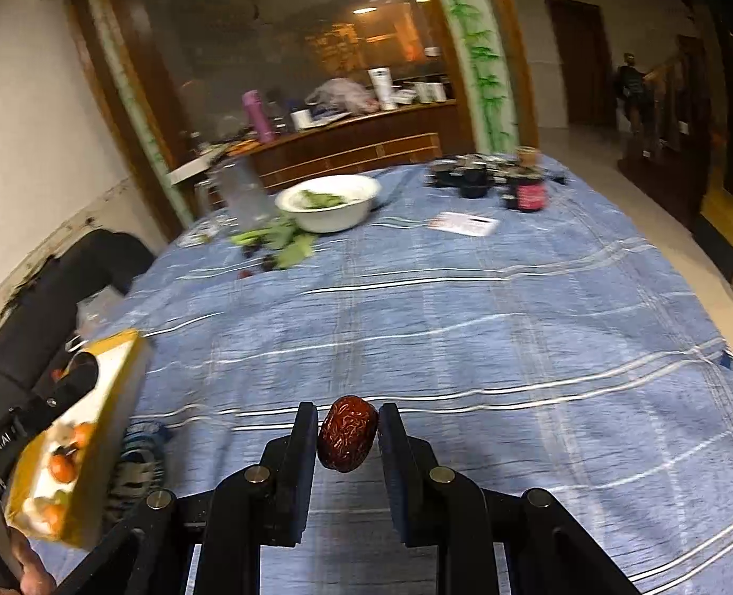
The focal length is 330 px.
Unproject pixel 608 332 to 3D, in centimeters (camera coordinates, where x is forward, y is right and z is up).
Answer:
(21.7, 20.5, -2.4)

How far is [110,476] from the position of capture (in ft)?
0.694

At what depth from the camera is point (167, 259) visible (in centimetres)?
61.4

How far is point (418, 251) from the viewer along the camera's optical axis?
0.385 meters

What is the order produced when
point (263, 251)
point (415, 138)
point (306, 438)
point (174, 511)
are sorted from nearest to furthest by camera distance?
point (174, 511)
point (306, 438)
point (263, 251)
point (415, 138)

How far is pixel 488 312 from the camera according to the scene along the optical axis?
0.280 meters

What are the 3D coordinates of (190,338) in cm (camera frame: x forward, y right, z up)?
(35.7, -21.6, -4.7)

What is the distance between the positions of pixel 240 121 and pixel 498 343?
56.47 inches

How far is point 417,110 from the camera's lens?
0.978 m

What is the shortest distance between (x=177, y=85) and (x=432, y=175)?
1.389 m

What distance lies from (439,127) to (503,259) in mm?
883

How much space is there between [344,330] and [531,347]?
0.171 meters

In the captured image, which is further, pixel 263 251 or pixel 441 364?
pixel 263 251

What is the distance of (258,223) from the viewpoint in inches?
21.79

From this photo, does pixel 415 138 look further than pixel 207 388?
Yes

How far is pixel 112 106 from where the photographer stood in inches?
39.36

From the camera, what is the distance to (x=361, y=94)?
98.6 cm
